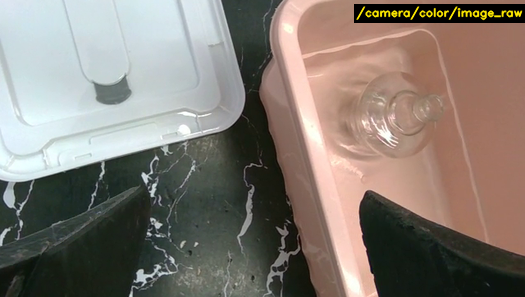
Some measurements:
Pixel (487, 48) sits 292 mm from the camera.
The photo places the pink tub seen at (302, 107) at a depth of 193 mm.
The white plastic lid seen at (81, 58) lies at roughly 295 mm from the camera.
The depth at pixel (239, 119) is 330 mm.
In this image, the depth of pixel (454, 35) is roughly 316 mm.
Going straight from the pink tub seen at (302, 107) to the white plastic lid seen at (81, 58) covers 208 mm.
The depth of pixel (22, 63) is 283 mm.
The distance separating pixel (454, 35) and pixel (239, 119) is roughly 206 mm.
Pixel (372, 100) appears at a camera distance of 305 mm.
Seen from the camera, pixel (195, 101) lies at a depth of 313 mm.
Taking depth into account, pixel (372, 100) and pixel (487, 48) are 101 mm apart.
